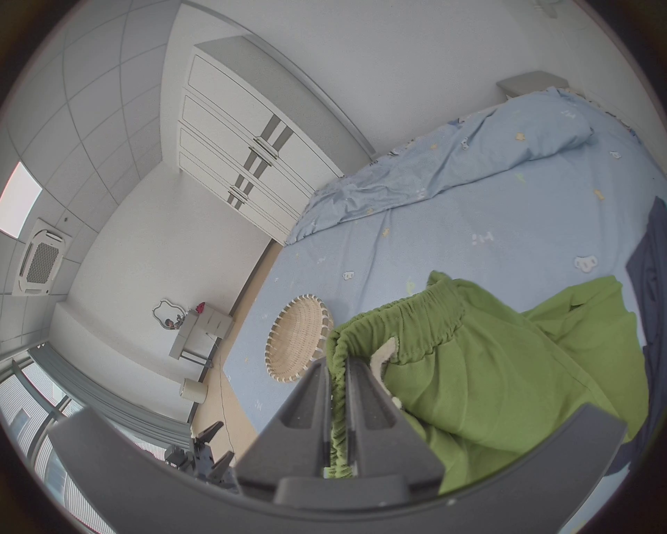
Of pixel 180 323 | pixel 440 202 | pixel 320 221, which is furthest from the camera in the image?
pixel 180 323

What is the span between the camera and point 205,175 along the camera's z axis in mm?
1683

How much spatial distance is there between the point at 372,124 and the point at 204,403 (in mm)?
4233

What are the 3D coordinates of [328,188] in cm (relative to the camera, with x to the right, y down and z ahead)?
(-3.1, -54.1, 117.6)

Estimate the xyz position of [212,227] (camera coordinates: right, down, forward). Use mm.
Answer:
(-2234, -743, 2935)

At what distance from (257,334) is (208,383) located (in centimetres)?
274.1

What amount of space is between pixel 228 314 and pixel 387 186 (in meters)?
3.463

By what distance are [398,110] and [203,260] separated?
3494 millimetres

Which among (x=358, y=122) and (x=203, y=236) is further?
(x=203, y=236)

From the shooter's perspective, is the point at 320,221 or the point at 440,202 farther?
the point at 320,221

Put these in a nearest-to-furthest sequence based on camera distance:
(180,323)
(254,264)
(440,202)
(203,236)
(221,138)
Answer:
1. (440,202)
2. (221,138)
3. (180,323)
4. (203,236)
5. (254,264)

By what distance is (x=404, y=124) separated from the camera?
113.8 centimetres

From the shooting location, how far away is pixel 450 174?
45.5cm

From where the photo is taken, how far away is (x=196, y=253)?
2738 mm

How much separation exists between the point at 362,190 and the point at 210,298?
10.744ft

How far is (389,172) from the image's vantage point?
0.685 m

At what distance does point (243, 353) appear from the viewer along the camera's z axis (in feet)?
2.718

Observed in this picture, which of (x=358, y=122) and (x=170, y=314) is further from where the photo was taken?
(x=170, y=314)

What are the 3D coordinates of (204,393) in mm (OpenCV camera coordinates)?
(-2052, 2003, 2122)

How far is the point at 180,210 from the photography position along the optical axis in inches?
100.29

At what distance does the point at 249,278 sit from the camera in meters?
3.385

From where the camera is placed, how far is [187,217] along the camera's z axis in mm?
2638

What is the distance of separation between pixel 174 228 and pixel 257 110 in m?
2.770
